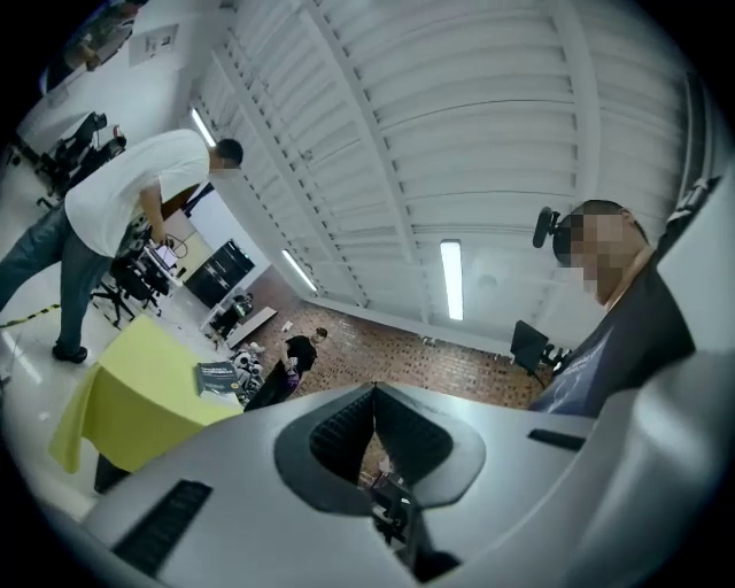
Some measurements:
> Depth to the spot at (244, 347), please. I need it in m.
4.11 meters
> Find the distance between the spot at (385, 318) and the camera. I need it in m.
3.48 meters
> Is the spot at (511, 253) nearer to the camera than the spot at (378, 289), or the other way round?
The spot at (511, 253)
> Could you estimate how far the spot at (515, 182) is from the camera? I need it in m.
1.07 meters
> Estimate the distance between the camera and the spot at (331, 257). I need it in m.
3.05 meters
